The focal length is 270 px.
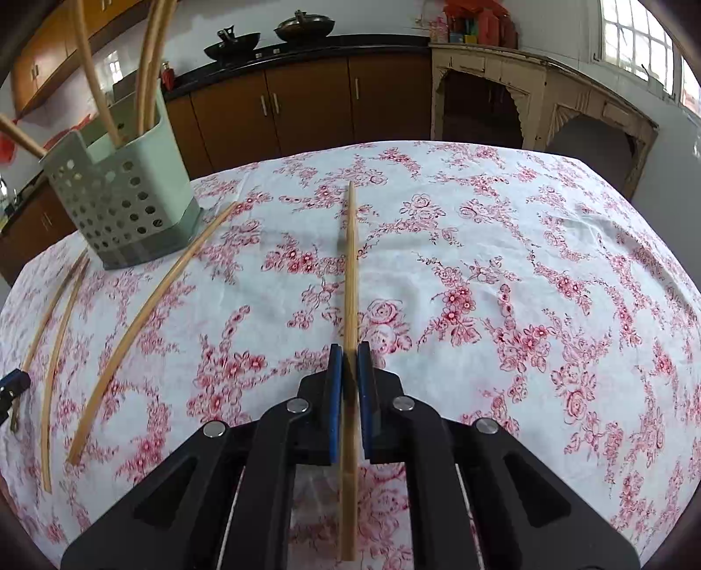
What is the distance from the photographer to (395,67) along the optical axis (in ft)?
3.100

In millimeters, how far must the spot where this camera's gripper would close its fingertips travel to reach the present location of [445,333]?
51

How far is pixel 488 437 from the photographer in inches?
2.19

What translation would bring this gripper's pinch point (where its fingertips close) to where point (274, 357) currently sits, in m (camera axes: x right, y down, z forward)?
(-0.040, 0.001, 0.003)

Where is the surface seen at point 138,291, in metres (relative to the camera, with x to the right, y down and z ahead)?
(-0.172, 0.005, 0.170)

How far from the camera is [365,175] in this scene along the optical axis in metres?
0.252

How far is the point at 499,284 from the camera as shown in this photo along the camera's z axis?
0.153m

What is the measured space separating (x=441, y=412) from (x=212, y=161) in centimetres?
146.7

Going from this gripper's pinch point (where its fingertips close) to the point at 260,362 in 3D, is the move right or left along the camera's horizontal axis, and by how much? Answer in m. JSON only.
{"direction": "left", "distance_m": 0.047}

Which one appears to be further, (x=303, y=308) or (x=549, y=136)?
(x=549, y=136)

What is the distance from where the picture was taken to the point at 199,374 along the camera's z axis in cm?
12.6

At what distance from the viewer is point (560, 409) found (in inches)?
3.81

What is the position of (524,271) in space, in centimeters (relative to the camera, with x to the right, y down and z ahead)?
(12.0, -0.9, 15.9)

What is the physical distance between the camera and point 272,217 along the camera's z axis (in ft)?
0.701

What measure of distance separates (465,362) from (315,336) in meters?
0.078

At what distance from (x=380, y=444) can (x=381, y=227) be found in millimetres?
159

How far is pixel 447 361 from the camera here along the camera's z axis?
4.88 inches

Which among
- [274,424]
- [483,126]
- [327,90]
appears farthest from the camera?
[327,90]

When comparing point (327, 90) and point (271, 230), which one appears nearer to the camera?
point (271, 230)

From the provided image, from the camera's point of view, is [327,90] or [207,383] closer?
[207,383]

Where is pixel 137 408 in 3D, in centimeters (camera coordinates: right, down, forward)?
(-12.5, 7.3, 10.9)

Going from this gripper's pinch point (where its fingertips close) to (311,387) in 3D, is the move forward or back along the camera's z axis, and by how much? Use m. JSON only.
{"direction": "back", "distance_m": 0.041}

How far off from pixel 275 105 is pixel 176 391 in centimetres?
129.2

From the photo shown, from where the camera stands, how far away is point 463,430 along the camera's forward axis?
6.4 centimetres

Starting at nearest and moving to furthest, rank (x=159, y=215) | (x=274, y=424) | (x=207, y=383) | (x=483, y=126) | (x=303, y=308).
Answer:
(x=274, y=424) < (x=207, y=383) < (x=303, y=308) < (x=159, y=215) < (x=483, y=126)

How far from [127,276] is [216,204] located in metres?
0.114

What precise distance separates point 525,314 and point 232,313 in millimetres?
176
